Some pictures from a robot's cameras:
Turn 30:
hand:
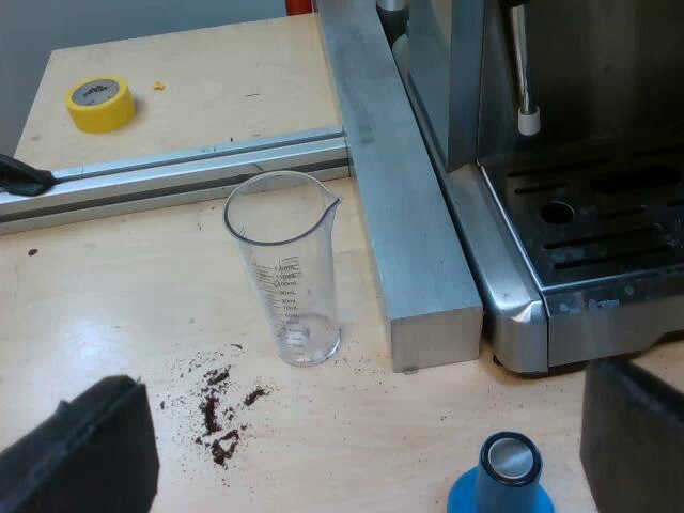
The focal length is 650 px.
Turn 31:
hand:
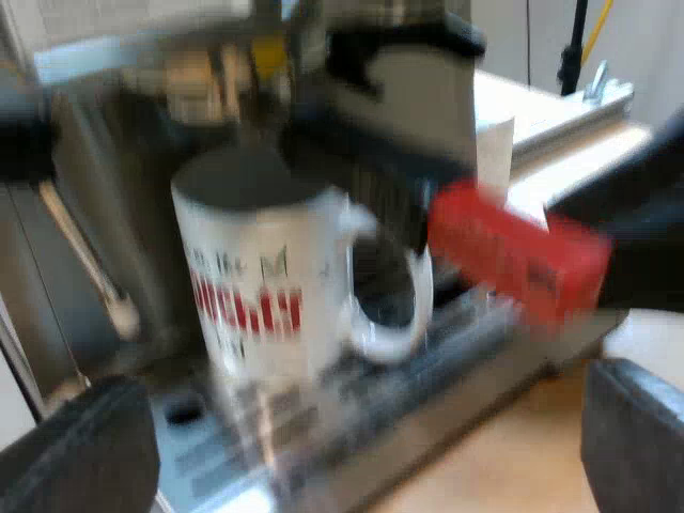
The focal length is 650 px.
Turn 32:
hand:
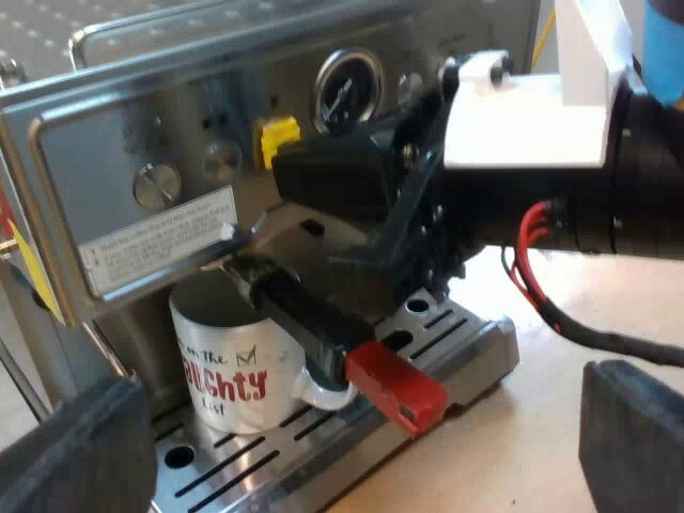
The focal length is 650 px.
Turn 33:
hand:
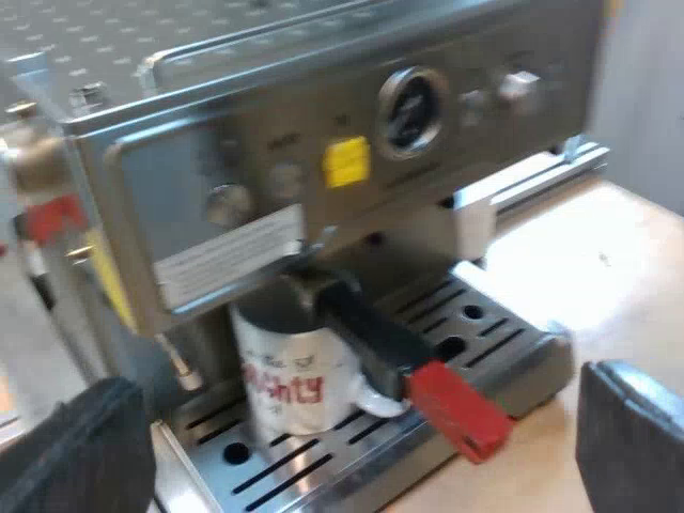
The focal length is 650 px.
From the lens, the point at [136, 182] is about 24 cm away.
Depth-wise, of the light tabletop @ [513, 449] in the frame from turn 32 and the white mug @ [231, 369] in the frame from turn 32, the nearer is the white mug.
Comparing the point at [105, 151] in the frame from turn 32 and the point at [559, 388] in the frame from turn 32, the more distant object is the point at [559, 388] in the frame from turn 32.
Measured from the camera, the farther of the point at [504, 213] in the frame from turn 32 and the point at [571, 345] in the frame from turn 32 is the point at [571, 345] in the frame from turn 32.
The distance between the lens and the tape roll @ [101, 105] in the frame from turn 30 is 56 cm.
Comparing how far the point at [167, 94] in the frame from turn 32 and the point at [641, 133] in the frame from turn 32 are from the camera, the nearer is the point at [641, 133] in the frame from turn 32.
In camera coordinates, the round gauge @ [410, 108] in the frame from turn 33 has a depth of 31 cm.
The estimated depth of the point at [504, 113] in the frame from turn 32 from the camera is 24 cm.
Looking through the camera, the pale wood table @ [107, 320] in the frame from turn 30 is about 43 cm away.
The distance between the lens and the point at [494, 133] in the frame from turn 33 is 36 cm.
